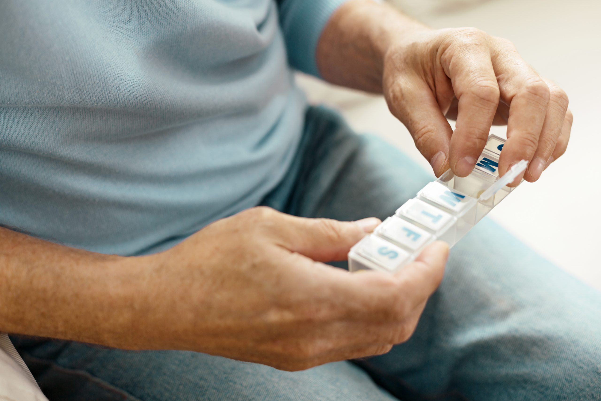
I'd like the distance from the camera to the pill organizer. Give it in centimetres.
About 31.6 cm
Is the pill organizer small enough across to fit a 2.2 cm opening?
No
